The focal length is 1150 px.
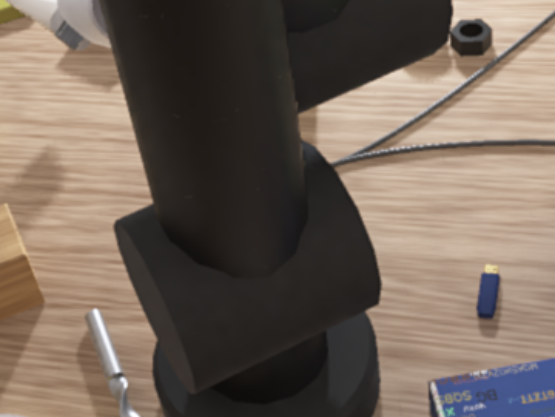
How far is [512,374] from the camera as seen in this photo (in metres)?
0.59

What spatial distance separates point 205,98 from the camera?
44.9cm

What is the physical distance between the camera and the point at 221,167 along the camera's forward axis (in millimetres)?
477

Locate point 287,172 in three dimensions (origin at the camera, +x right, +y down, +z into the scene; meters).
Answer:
(0.004, -0.016, 0.501)

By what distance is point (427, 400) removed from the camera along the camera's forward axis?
633 mm

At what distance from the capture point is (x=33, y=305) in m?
0.71

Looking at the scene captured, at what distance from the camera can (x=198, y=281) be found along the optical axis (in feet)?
1.72

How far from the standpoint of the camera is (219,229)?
1.654 feet

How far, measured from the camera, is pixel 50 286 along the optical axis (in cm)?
72.3

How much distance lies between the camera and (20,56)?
2.944 feet
